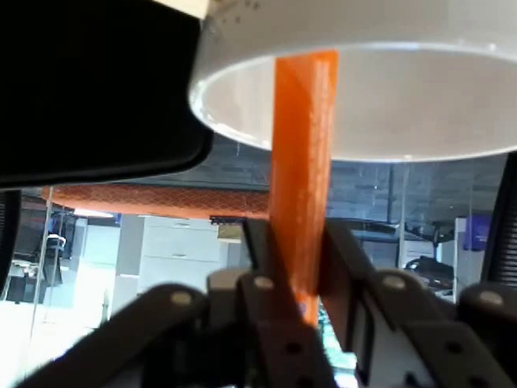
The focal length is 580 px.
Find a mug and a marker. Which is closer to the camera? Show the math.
Mug: at (404, 1), depth ~ 10.4 cm
Marker: at (303, 150), depth ~ 14.4 cm
Comparison: 10.4 < 14.4
Closer to the camera: mug
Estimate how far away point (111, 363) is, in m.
0.100
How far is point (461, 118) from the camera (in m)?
0.170
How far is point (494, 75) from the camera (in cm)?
15.7
